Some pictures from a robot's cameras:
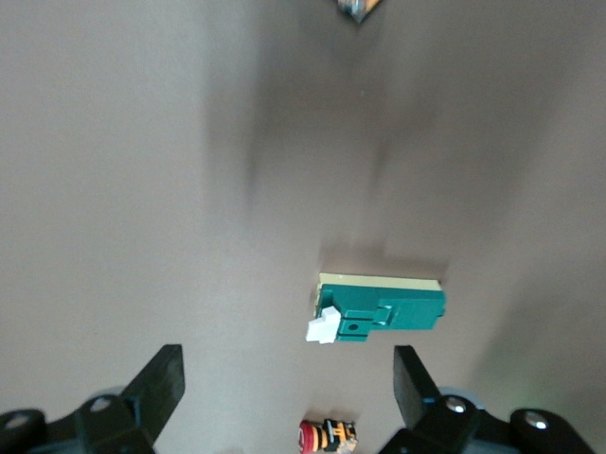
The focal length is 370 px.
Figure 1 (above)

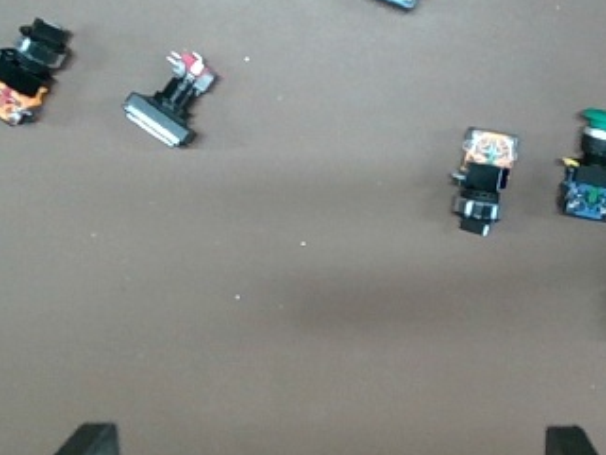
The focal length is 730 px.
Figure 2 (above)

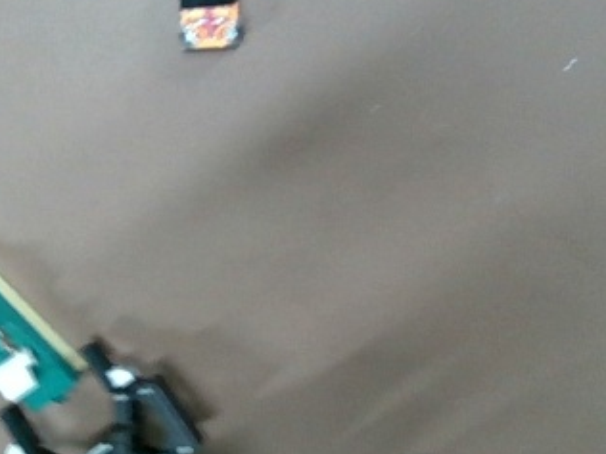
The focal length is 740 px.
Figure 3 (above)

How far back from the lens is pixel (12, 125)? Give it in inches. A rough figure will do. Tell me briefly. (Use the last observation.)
It's about 19 inches away.
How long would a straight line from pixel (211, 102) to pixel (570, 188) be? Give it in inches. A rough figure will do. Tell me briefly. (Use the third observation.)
About 9 inches apart.
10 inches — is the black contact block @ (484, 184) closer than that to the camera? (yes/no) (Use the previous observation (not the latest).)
no
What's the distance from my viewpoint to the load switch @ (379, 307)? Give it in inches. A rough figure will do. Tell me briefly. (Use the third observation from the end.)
13 inches from the camera.
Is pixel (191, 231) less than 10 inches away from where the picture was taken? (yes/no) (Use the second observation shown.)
no
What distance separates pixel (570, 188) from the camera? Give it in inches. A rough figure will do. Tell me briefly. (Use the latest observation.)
Around 20 inches.
